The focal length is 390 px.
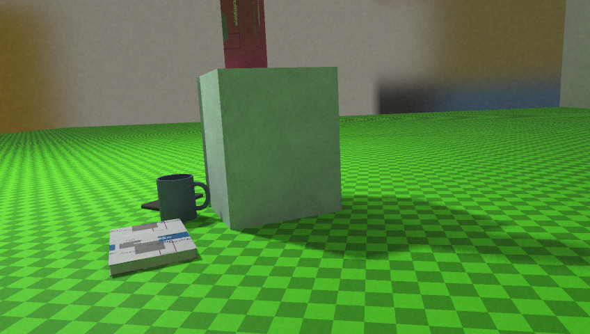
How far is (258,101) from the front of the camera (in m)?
0.730

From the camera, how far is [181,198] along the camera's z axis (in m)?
0.803

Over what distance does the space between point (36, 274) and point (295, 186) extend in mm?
454

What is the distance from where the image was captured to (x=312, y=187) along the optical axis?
80.0cm

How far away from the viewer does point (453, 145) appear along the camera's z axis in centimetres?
176.7

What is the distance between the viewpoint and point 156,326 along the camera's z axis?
1.410ft

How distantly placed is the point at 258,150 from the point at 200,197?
34.5 centimetres

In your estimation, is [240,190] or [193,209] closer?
[240,190]

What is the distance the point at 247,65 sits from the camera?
76.8cm

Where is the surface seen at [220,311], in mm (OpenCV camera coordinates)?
(-87, 169, 455)

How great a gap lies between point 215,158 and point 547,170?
95.8cm

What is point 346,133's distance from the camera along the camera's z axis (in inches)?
102.90

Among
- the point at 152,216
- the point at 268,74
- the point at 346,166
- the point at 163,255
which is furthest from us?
the point at 346,166

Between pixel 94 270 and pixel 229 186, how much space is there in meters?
0.260

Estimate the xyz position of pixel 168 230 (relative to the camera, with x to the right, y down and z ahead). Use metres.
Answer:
(-0.230, 0.116, 0.709)

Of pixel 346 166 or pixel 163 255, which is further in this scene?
pixel 346 166

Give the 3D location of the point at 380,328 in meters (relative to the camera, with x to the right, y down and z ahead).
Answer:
(0.089, 0.168, 0.406)

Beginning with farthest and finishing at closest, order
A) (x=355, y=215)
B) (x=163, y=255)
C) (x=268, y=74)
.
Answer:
(x=355, y=215) → (x=268, y=74) → (x=163, y=255)

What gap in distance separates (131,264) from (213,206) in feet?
1.053

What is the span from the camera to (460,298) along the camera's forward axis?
456mm

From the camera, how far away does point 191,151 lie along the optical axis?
6.784 ft

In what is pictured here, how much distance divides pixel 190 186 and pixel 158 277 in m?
0.290
